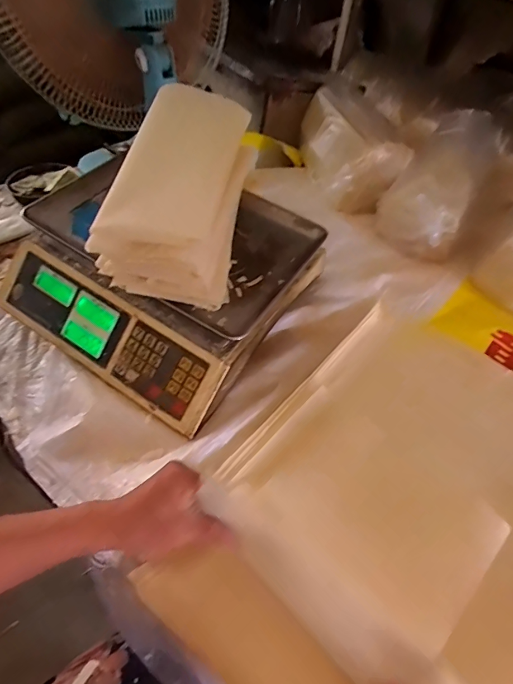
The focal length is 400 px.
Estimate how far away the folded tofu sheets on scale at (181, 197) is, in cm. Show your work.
Opposite edges: (196, 88), (151, 297)
Actual size ≈ 25.0 cm
Apparent size = √((196 - 151)² + (297 - 88)²) = 214 px
Depth = focal length × actual size / apparent size = 400 × 25.0 / 214 = 46.7 cm
